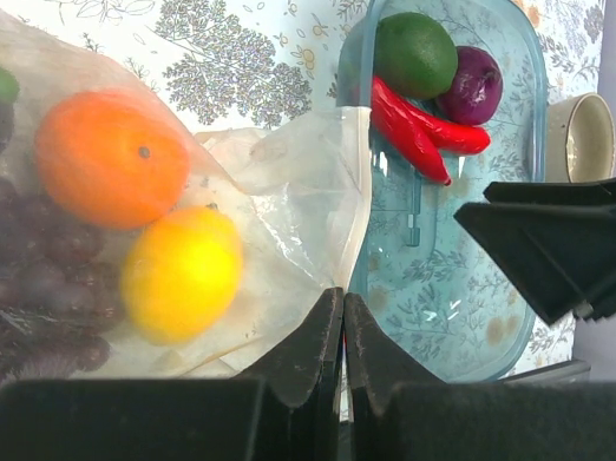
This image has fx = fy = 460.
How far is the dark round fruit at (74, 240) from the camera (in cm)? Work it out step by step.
True size ≈ 2.1 cm
Edges: (74, 223), (74, 263)
Apparent size = 263 - 223 = 40 px
Depth = focal length * true size / apparent size = 460 * 2.1 / 40 = 24.1 cm
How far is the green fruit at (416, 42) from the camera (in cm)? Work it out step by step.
True size ≈ 6.8 cm
Edges: (414, 96), (418, 13)
Apparent size = sqrt((418 - 414)^2 + (96 - 13)^2) = 83 px
Depth = focal length * true size / apparent size = 460 * 6.8 / 83 = 37.7 cm
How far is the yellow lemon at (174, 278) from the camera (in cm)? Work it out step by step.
True size ≈ 7.4 cm
Edges: (128, 312), (237, 235)
Apparent size = sqrt((237 - 128)^2 + (312 - 235)^2) = 133 px
Depth = focal length * true size / apparent size = 460 * 7.4 / 133 = 25.6 cm
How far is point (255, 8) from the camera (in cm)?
34.8
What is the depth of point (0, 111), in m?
0.22
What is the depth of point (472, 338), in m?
0.56
